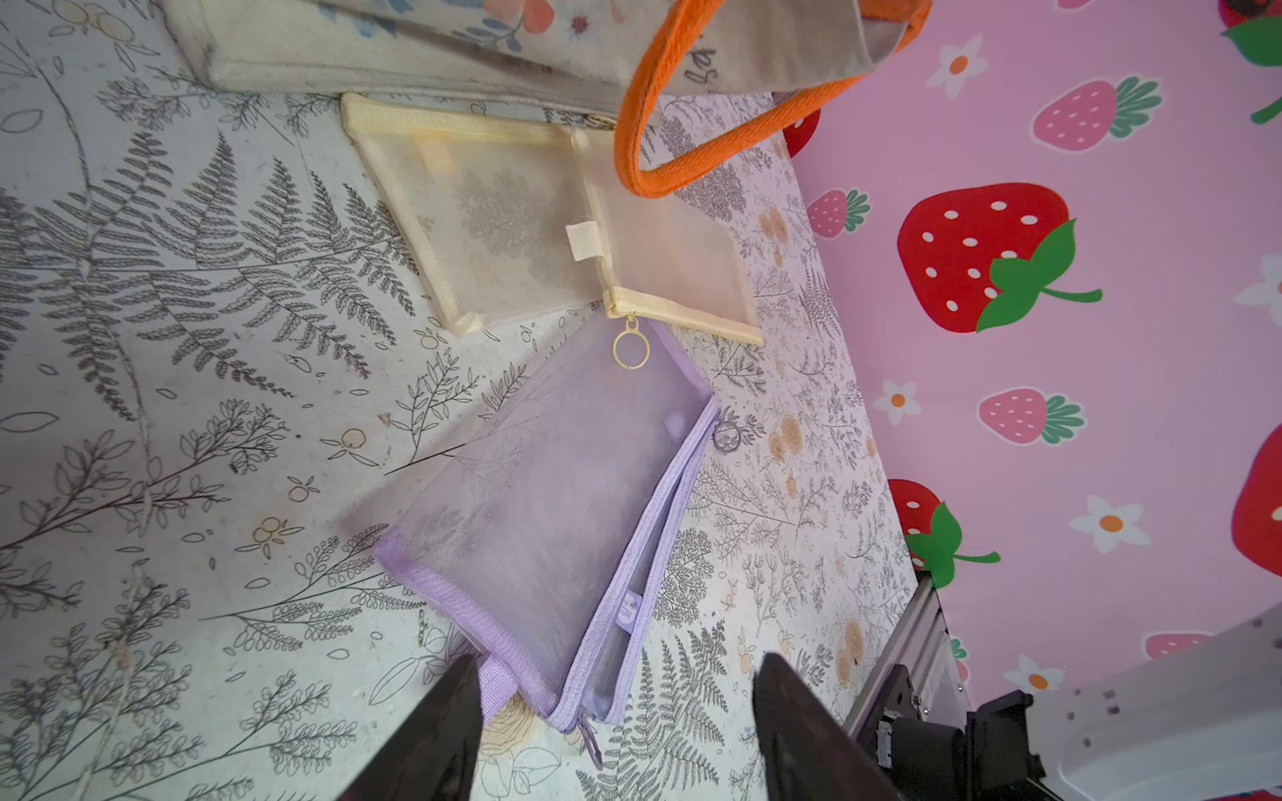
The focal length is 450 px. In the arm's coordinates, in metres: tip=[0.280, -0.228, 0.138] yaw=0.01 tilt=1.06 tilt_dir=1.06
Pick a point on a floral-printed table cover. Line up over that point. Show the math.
Floral-printed table cover: at (242, 390)
Where the gripper would land: (417, 642)
Gap right in the image ≈ -0.078 m
Gap up in the image ≈ 0.083 m
Image right, in the arm's axes = (cos(yaw), sin(yaw)) = (cos(0.01), sin(0.01)) = (1.000, 0.010)
Image up, in the arm's axes = (-sin(yaw), cos(yaw)) = (-0.010, 1.000)
Move = gap right · image right + gap up · image up = -0.078 · (1.000, 0.010) + 0.083 · (-0.010, 1.000) = (-0.079, 0.082) m
New position = tip + move = (0.280, -0.228) + (-0.079, 0.082) = (0.201, -0.146) m
Distance to move = √((-0.079)² + 0.082²) = 0.114 m
Lined up before moving (within 0.02 m)? 0.114 ≥ 0.02, so no
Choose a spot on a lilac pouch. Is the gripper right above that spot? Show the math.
Lilac pouch: at (531, 543)
Where the gripper would land: (417, 642)
Gap right in the image ≈ 0.049 m
Gap up in the image ≈ 0.042 m
Image right, in the arm's axes = (cos(yaw), sin(yaw)) = (cos(0.01), sin(0.01)) = (1.000, 0.010)
Image up, in the arm's axes = (-sin(yaw), cos(yaw)) = (-0.010, 1.000)
Move = gap right · image right + gap up · image up = 0.049 · (1.000, 0.010) + 0.042 · (-0.010, 1.000) = (0.049, 0.042) m
New position = tip + move = (0.280, -0.228) + (0.049, 0.042) = (0.329, -0.186) m
Distance to move = √(0.049² + 0.042²) = 0.065 m
Lined up (within 0.02 m)? 0.065 ≥ 0.02, so no
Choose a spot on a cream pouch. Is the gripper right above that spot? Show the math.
Cream pouch: at (531, 237)
Where the gripper would land: (417, 642)
Gap right in the image ≈ 0.031 m
Gap up in the image ≈ 0.214 m
Image right, in the arm's axes = (cos(yaw), sin(yaw)) = (cos(0.01), sin(0.01)) = (1.000, 0.010)
Image up, in the arm's axes = (-sin(yaw), cos(yaw)) = (-0.010, 1.000)
Move = gap right · image right + gap up · image up = 0.031 · (1.000, 0.010) + 0.214 · (-0.010, 1.000) = (0.029, 0.214) m
New position = tip + move = (0.280, -0.228) + (0.029, 0.214) = (0.309, -0.014) m
Distance to move = √(0.029² + 0.214²) = 0.216 m
Lined up (within 0.02 m)? 0.216 ≥ 0.02, so no
